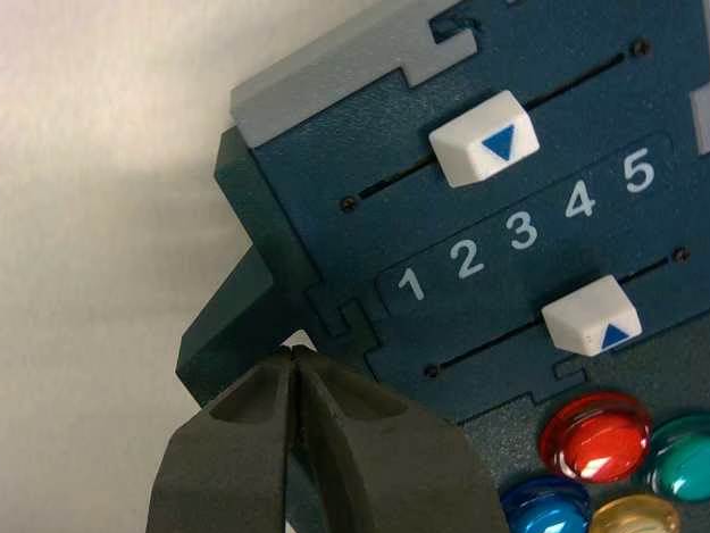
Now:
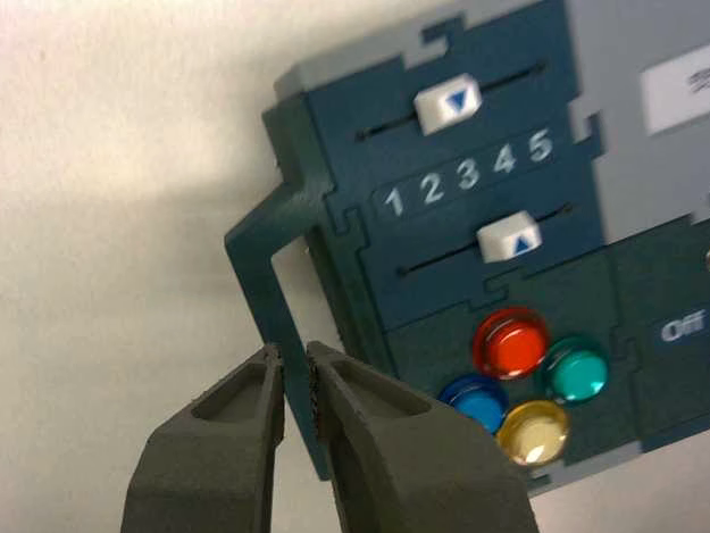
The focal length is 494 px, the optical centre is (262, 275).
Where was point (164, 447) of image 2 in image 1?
on the gripper
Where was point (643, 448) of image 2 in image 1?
out of view
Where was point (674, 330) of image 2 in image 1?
out of view
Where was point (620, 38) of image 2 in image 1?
out of view
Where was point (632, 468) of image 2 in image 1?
out of view
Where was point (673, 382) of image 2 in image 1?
out of view
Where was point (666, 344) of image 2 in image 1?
out of view
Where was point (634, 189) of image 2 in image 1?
out of view
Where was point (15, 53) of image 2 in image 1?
out of view
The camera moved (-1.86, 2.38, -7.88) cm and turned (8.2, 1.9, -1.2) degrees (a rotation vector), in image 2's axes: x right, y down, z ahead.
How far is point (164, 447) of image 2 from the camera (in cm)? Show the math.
Match in image 1: it moves with the camera, so can't triangulate
Depth by eye ~ 7.8 cm
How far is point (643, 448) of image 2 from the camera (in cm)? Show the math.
Match in image 1: out of view, so can't triangulate
Depth by eye ~ 23.3 cm
